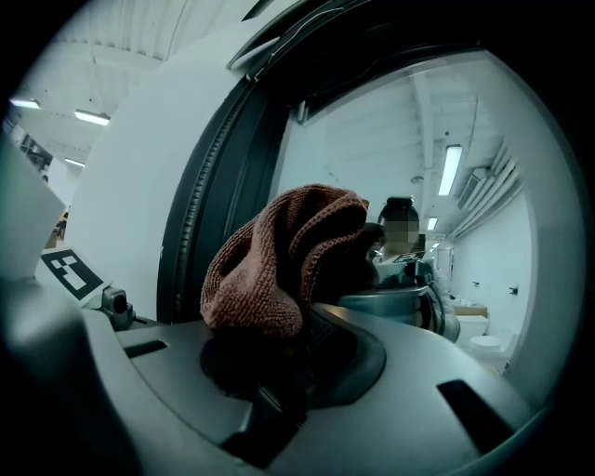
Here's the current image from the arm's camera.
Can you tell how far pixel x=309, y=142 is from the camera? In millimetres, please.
about 551 millimetres
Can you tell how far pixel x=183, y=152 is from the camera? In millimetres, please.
about 250 millimetres
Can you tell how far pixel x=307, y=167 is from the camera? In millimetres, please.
about 530 millimetres
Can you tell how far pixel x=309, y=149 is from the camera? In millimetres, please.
about 546 millimetres
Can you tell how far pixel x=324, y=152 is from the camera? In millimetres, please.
about 652 millimetres
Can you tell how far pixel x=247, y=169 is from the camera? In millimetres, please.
about 333 millimetres
